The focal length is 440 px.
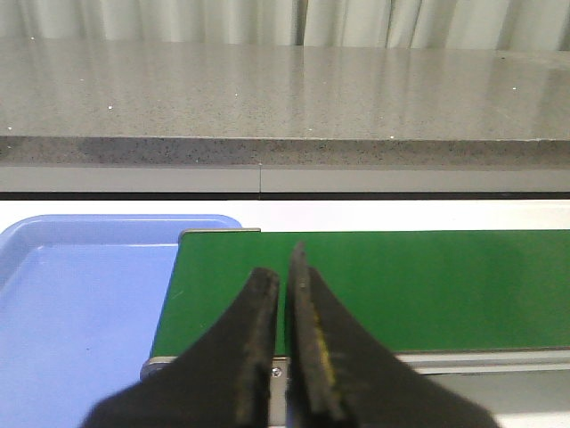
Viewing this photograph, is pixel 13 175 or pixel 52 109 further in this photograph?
pixel 52 109

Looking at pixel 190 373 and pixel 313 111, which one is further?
pixel 313 111

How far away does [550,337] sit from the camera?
32.2cm

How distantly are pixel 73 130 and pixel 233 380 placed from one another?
1.935ft

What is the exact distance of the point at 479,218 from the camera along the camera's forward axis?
591mm

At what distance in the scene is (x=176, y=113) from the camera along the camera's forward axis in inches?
25.55

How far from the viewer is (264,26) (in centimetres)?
110.3

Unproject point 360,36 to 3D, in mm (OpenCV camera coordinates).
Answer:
(188, -398, 1107)

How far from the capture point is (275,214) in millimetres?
590

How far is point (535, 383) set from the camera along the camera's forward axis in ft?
1.103

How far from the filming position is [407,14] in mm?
1081

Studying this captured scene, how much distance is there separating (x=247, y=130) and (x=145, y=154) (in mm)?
138

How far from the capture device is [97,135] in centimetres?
56.4

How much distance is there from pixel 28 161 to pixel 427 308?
1.695ft

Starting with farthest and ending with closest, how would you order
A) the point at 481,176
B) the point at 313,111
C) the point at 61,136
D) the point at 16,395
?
1. the point at 313,111
2. the point at 481,176
3. the point at 61,136
4. the point at 16,395

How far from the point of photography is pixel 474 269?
1.275ft

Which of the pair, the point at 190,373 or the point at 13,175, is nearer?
the point at 190,373

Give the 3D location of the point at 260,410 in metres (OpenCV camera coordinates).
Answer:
(-0.004, 0.034, 0.069)

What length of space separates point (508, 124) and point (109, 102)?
604 millimetres

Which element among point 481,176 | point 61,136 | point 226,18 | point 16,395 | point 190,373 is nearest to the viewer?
point 190,373

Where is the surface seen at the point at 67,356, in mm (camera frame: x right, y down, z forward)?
(-185, 137, 374)

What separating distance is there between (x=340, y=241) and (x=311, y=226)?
0.145 m
